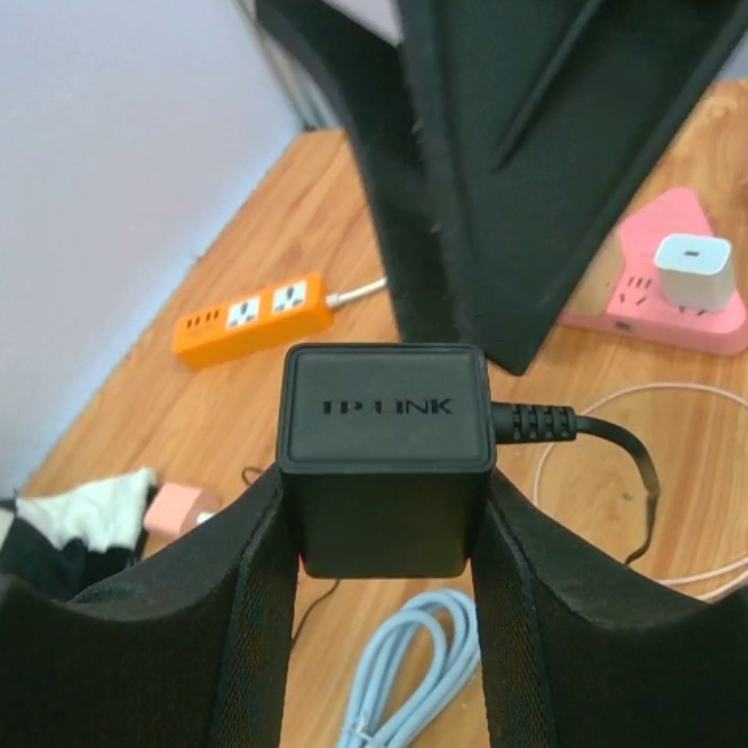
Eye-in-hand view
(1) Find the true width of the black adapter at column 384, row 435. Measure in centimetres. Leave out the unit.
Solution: 3
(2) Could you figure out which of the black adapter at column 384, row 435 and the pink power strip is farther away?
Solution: pink power strip
